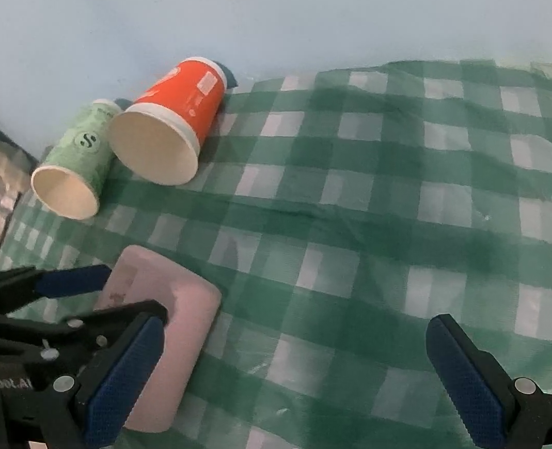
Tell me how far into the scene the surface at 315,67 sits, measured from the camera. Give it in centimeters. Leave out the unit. 28.6
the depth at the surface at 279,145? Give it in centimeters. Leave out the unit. 25.5
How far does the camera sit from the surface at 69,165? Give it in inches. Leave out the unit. 10.3
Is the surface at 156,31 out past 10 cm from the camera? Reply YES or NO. YES
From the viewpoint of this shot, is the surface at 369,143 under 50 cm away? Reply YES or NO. YES
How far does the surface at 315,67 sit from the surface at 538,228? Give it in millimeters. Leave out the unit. 242
